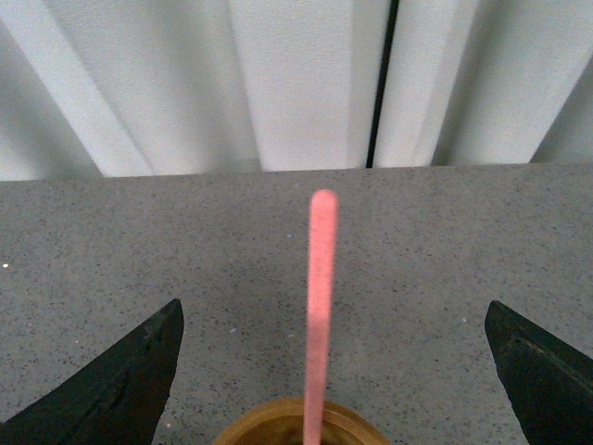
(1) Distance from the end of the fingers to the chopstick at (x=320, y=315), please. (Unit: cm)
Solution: ~1.2 cm.
